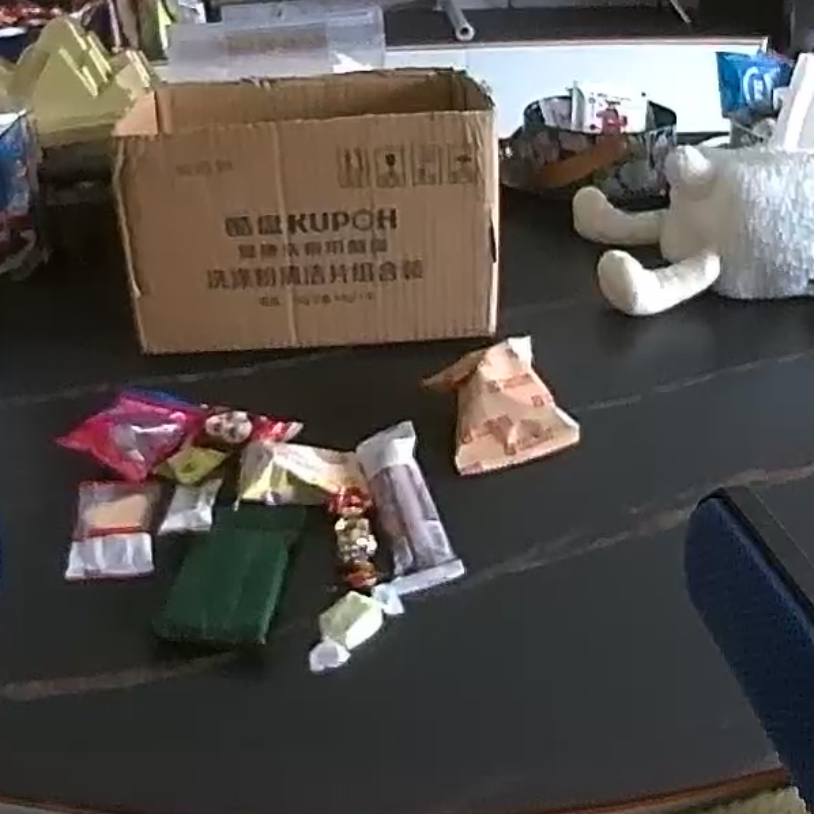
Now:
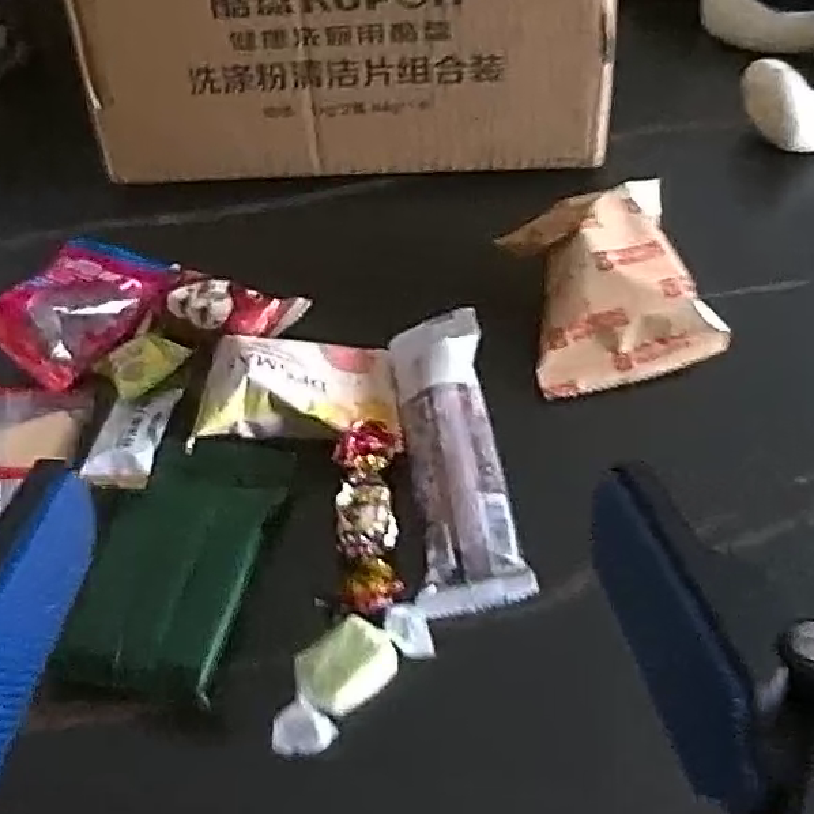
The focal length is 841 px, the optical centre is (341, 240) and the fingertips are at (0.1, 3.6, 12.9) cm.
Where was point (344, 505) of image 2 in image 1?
[340, 531]
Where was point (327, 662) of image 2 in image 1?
[339, 616]
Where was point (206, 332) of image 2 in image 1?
[235, 443]
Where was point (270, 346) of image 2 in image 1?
[282, 447]
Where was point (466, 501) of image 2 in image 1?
[415, 526]
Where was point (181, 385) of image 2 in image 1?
[221, 475]
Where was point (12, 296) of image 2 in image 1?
[94, 421]
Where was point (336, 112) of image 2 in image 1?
[309, 301]
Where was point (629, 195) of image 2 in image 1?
[510, 346]
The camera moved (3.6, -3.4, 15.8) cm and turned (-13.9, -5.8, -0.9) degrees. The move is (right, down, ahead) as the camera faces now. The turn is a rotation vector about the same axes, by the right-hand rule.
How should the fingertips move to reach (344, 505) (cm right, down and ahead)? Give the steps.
Same point in image 1: (340, 531)
Lens distortion: small
Without the rotation = (340, 531) rotated by (13.9, 5.8, 0.9) degrees = (421, 318)
Parallax in y = 318 − 505 = -187 px
Pixels from centre = 318 − 240 = 78 px
Depth = (focal length × move down − pixels from centre × move ahead) ÷ parallax = (841 × (-3.4) − 78 × 15.8) ÷ (-187) = (-2859.4 − 1232.4) ÷ (-187) = -4091.8 ÷ (-187) = 21.9 cm
Right of the camera ≈ 0.1 cm
Down from the camera ≈ 7.1 cm
From the fingertips = (right, down, depth) − fingertips = (0.1, 7.1, 21.9) − (0.1, 3.6, 12.9) = (0.0, 3.5, 9.0) cm
If I closed now, would that point be between the fingertips? no
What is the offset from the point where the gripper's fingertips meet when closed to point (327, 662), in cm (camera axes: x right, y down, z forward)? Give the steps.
Same point in image 1: (339, 616)
Lens distortion: large, but it mostly cancels out here
Without the rotation = (339, 616) rotated by (13.9, 5.8, 0.9) degrees = (418, 393)
Parallax in y = 393 − 662 = -269 px
Pixels from centre = 393 − 240 = 153 px
Depth = (focal length × move down − pixels from centre × move ahead) ÷ parallax = (841 × (-3.4) − 153 × 15.8) ÷ (-269) = (-2859.4 − 2417.4) ÷ (-269) = -5276.8 ÷ (-269) = 19.6 cm
Right of the camera ≈ -0.4 cm
Down from the camera ≈ 10.8 cm
From the fingertips = (right, down, depth) − fingertips = (-0.4, 10.8, 19.6) − (0.1, 3.6, 12.9) = (-0.5, 7.2, 6.7) cm
If I closed now, would that point be between the fingertips? no
